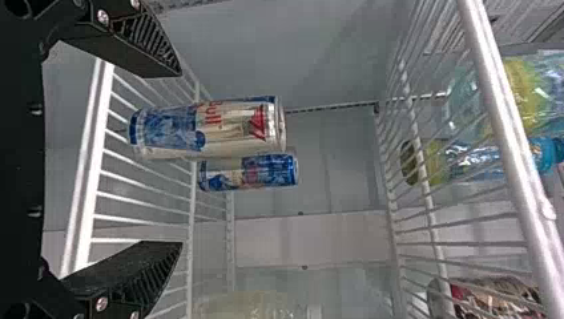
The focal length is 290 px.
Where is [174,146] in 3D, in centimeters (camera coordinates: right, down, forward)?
(-9.5, -1.0, 24.6)

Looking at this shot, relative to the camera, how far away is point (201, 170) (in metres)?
0.379

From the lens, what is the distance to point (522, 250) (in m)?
0.447

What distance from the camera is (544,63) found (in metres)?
0.200

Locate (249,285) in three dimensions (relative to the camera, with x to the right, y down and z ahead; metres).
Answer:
(-0.064, 0.220, 0.499)

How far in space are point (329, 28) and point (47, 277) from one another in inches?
13.36

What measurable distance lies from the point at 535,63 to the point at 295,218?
0.388m

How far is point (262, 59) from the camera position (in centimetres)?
38.8

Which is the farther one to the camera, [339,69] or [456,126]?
[339,69]

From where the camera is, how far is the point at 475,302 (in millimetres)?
300

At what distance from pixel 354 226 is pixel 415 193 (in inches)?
5.04

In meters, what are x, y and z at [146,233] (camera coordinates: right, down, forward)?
(-0.263, 0.142, 0.543)

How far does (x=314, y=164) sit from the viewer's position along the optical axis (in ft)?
1.817

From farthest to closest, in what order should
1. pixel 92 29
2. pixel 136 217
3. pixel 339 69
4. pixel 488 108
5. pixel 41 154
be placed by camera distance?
pixel 136 217
pixel 339 69
pixel 488 108
pixel 92 29
pixel 41 154

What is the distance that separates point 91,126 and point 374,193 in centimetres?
44.5

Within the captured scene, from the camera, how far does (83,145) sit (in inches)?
8.22

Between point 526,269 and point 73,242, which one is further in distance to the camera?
point 526,269

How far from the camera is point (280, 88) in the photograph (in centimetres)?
46.1

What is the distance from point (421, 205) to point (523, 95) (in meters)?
0.331

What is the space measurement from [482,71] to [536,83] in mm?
48

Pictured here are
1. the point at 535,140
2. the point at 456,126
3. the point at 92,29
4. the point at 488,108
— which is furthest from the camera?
the point at 535,140

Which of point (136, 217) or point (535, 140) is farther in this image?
point (136, 217)

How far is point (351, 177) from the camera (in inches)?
21.19
